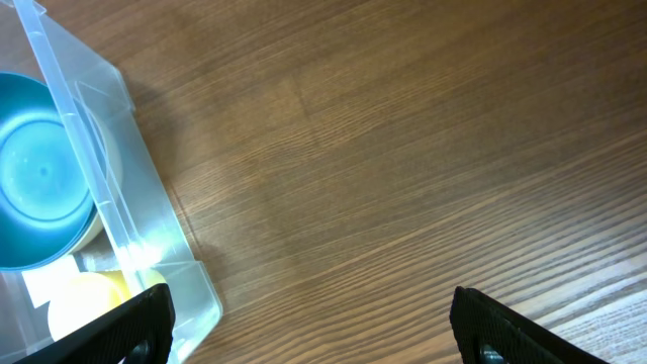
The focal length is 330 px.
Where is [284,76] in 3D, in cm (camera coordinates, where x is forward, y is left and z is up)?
(38.3, 4.2, 12.2)

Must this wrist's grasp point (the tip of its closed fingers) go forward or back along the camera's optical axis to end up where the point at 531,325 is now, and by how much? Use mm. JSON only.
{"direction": "back", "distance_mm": 26}

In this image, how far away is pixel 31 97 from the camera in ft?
1.136

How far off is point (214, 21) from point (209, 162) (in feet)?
0.573

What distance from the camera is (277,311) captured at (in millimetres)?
357

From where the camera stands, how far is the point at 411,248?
346mm

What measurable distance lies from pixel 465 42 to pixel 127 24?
1.355 feet

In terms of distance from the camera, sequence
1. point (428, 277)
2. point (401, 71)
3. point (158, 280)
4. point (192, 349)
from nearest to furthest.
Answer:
point (158, 280) < point (192, 349) < point (428, 277) < point (401, 71)

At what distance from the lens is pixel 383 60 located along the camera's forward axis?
14.57 inches

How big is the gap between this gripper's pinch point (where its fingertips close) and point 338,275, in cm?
26.7

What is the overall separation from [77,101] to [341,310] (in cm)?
31.6

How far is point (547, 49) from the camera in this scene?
0.349 metres

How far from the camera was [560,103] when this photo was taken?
342 millimetres

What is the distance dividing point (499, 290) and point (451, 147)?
0.156 m

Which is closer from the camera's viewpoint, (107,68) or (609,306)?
(609,306)

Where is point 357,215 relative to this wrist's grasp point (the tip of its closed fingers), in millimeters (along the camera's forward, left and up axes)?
(261, -40, -3)

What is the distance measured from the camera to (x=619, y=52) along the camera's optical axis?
1.115 ft

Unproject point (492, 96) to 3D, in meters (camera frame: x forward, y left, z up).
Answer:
(0.351, -0.186, 0.091)

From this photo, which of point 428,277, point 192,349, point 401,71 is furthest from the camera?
point 401,71

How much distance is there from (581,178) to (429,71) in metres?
0.192

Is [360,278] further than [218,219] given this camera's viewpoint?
No

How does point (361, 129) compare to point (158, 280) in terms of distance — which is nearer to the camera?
point (158, 280)

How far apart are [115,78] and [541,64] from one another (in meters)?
0.485

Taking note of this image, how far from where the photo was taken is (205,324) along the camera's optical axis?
0.329 m

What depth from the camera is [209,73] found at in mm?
395

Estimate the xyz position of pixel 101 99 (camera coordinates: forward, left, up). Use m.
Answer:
(0.331, 0.223, 0.083)

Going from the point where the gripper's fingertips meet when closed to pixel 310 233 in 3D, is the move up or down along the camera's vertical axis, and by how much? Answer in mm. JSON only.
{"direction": "down", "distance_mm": 22}
